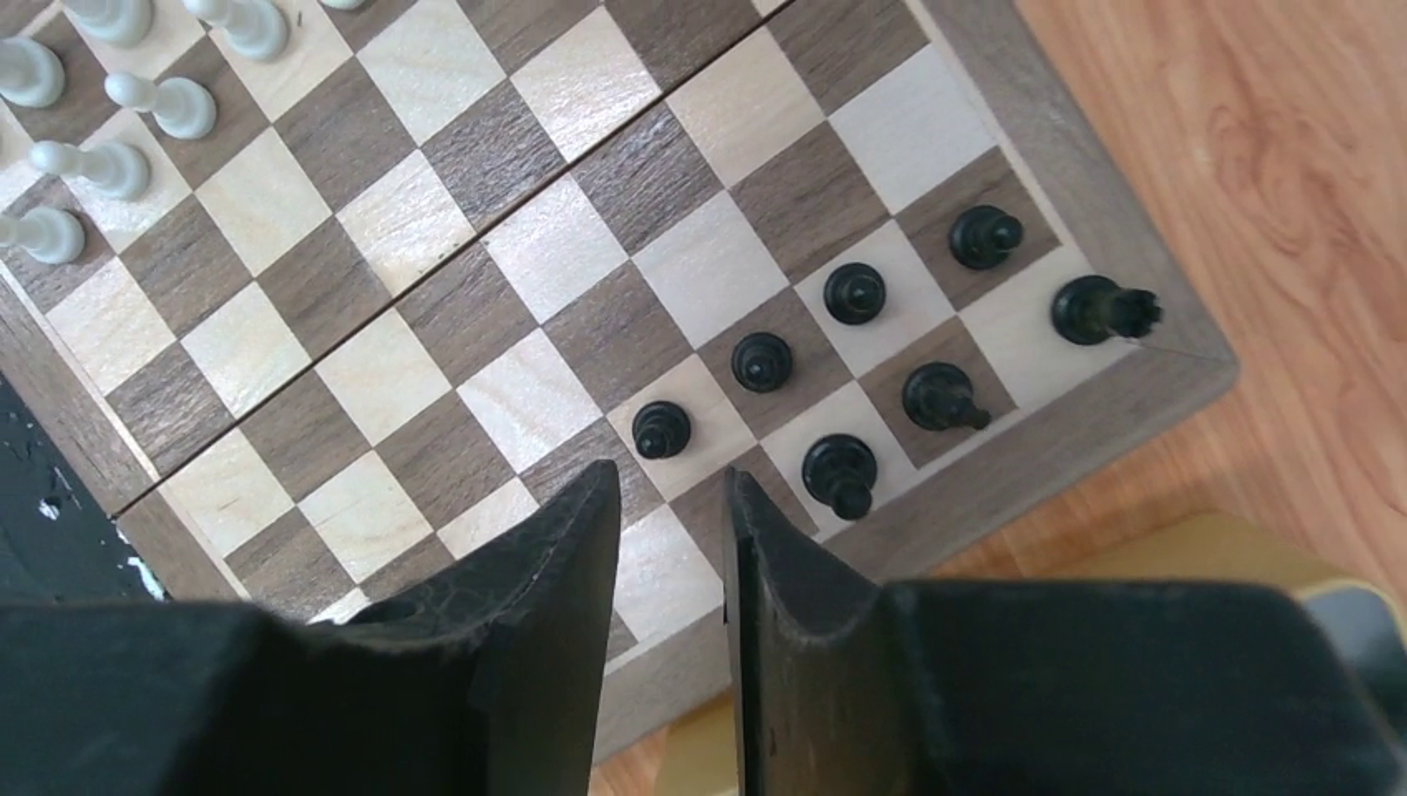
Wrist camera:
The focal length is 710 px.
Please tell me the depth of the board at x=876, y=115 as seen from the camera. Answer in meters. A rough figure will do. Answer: 0.18 m
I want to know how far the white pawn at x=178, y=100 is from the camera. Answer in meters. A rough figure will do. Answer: 0.19 m
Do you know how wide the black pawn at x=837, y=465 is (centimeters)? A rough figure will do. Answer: 2 cm
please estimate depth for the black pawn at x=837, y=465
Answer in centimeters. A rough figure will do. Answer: 18 cm
